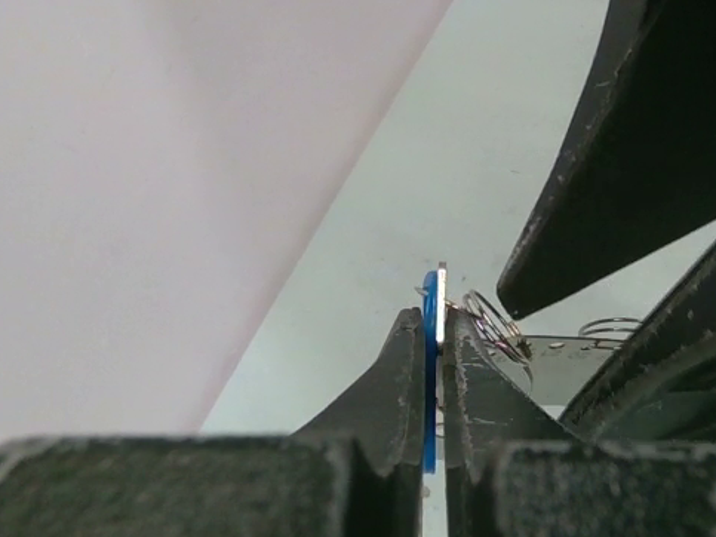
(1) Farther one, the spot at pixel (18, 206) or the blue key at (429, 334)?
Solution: The spot at pixel (18, 206), it's more distant.
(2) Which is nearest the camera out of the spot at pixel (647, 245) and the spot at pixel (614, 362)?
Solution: The spot at pixel (614, 362).
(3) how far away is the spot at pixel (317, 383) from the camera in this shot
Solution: Depth: 0.640m.
